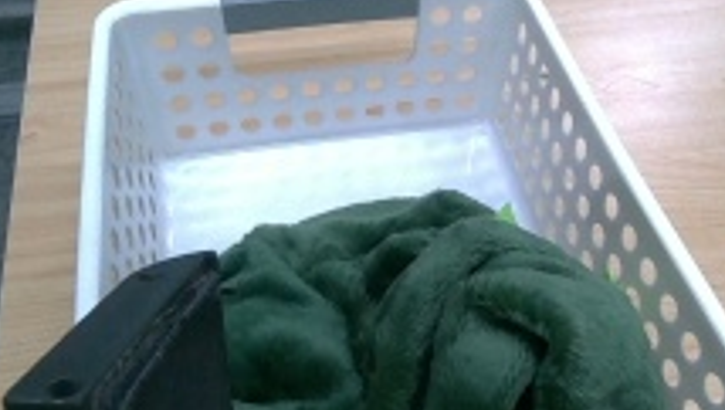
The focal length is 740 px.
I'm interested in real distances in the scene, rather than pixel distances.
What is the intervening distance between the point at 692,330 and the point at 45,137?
0.289 meters

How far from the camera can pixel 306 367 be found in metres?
0.220

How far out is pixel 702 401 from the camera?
0.662 ft

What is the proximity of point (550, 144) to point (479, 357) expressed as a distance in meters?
0.147

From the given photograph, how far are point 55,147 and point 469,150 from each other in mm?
189

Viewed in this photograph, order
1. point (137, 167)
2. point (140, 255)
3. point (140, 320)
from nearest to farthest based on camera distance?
point (140, 320), point (140, 255), point (137, 167)

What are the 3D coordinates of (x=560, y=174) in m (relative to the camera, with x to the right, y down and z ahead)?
(0.076, -0.012, 0.279)

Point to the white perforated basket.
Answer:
[723,340]

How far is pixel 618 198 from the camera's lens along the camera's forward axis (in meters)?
0.239

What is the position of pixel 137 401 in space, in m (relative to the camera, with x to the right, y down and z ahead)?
(-0.022, 0.019, 0.072)

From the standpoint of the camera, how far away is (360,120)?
0.342 metres

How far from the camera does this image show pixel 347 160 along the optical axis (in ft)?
1.109

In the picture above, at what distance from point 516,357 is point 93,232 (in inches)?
4.90

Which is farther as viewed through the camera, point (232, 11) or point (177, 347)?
point (232, 11)

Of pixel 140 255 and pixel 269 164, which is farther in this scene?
pixel 269 164

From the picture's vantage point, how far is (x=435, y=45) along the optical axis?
0.322 m

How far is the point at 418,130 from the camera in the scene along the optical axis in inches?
13.79

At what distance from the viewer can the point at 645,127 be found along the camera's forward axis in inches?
14.22
